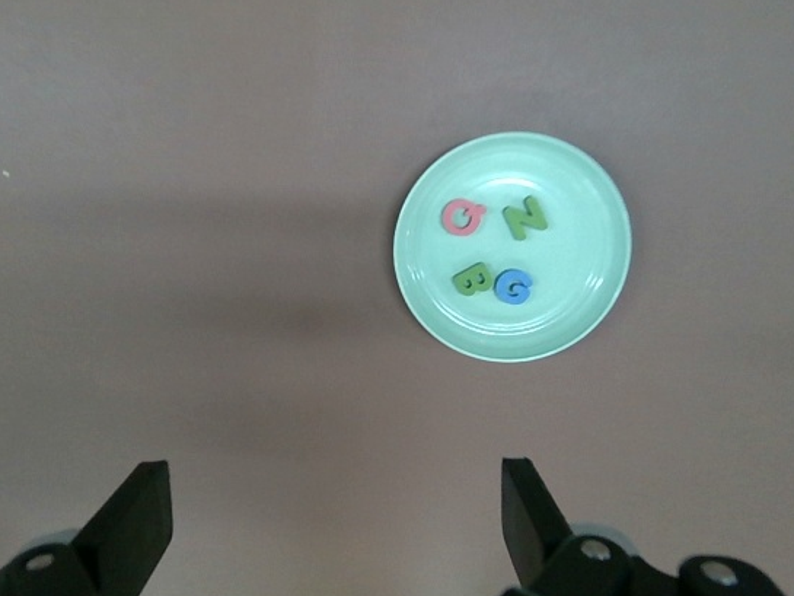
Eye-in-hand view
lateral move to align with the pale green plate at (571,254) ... 7.4 in to the right
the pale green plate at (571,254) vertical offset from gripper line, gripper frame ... 1.2 in up
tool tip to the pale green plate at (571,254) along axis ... 13.2 in
